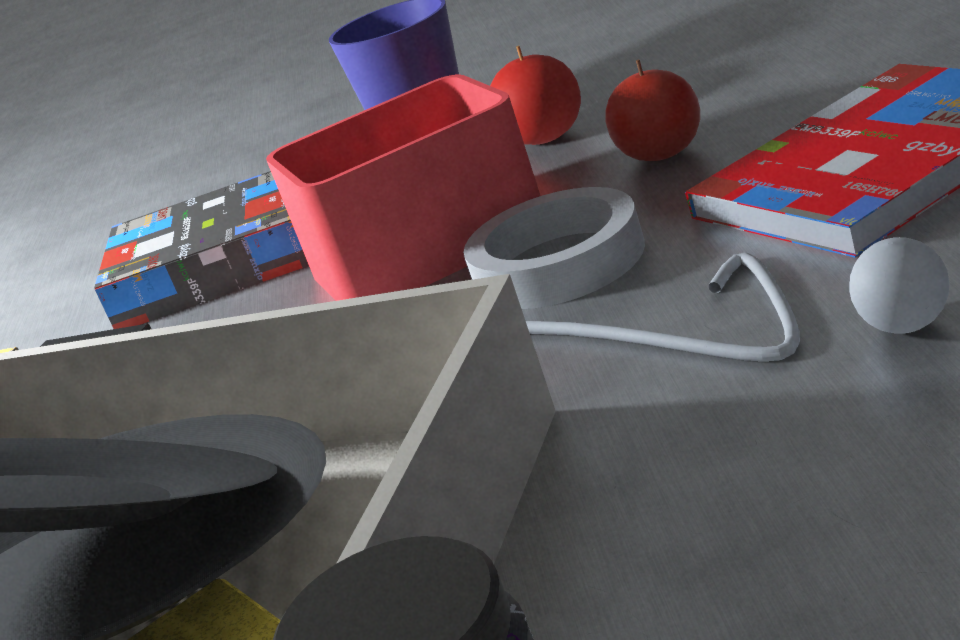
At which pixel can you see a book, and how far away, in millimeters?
(847, 166), 763 millimeters

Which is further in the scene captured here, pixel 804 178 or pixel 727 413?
pixel 804 178

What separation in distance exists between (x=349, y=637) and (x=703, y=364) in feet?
1.03

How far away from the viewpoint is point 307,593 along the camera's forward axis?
415 millimetres

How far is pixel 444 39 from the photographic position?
1.00m

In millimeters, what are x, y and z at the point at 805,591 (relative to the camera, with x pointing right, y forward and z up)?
(116, 502, -97)

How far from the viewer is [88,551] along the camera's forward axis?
614 mm

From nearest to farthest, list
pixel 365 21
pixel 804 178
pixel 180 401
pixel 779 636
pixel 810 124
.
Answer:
1. pixel 779 636
2. pixel 180 401
3. pixel 804 178
4. pixel 810 124
5. pixel 365 21

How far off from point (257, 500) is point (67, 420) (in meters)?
0.19

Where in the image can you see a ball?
[899, 285]

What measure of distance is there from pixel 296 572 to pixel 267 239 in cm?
35.5

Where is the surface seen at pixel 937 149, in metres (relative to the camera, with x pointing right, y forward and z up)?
(0.243, 0.747, 0.091)

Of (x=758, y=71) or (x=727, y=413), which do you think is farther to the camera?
(x=758, y=71)

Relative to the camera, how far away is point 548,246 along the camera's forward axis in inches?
32.95

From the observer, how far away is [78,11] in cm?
217.0

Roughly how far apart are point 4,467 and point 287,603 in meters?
0.16

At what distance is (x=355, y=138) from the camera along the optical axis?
90.0cm

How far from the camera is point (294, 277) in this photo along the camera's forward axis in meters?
0.92

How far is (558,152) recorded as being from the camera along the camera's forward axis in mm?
972
